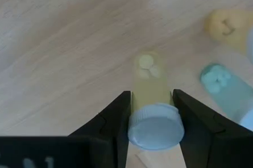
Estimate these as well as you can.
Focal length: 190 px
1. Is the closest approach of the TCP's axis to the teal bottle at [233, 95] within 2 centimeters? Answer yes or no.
No
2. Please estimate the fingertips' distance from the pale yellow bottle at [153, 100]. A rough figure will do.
The pale yellow bottle at [153, 100] is 2 centimeters away.
